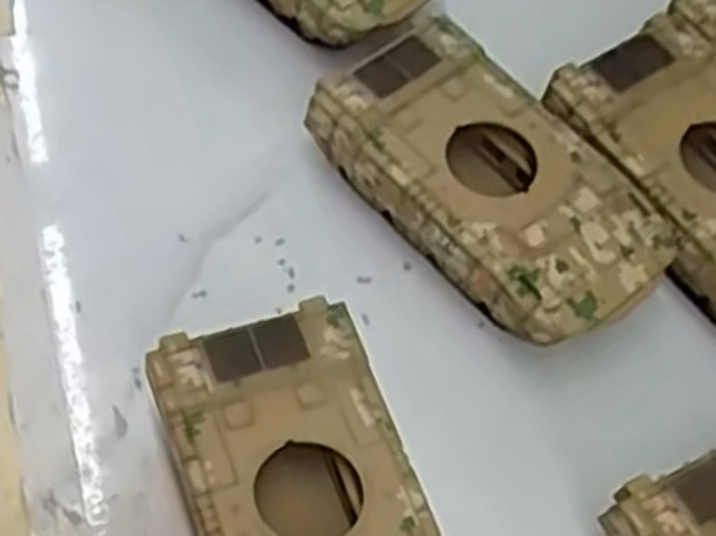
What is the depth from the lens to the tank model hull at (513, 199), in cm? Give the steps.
Edge pixels: (363, 61), (625, 311)
True size across the line of sight ≈ 9.8 cm
Size in the image = √((625 - 363)² + (311 - 61)²) = 362 px
Focal length ≈ 1060 px
Depth = focal length × true size / size in the image = 1060 × 9.8 / 362 = 28.7 cm
